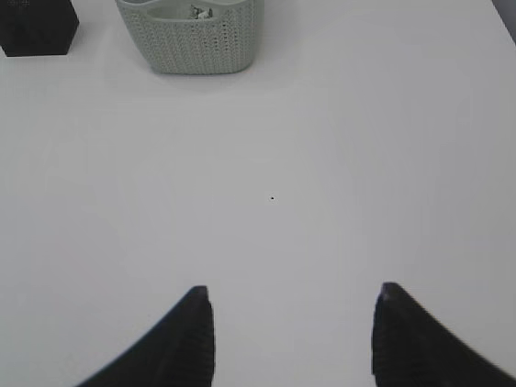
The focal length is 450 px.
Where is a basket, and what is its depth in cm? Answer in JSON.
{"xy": [178, 41], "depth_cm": 47.3}
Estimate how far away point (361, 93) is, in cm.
50.3
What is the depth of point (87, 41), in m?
0.556
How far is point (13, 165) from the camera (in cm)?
43.5
